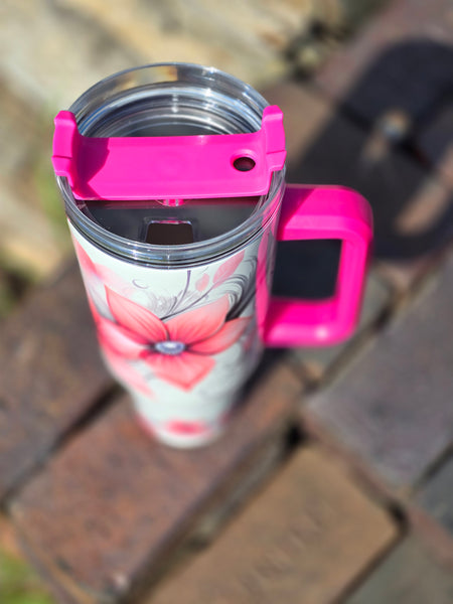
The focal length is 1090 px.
> Quick question, how long is the brick paver located at (288, 542)? Measure in millimeters.
163 millimetres
> Does the pink lid located at (169, 162) or the handle grip located at (351, 268) sit farther from the camera?
The handle grip
> the brick paver located at (288, 542), width
Measure in millimeters.
82 millimetres
> how long is the thing, the pink lid located at (169, 162)
Measure in millimeters.
112 millimetres
> Find the distance between the brick paver located at (288, 542) and the camera. Measure in millimeters.
727 millimetres
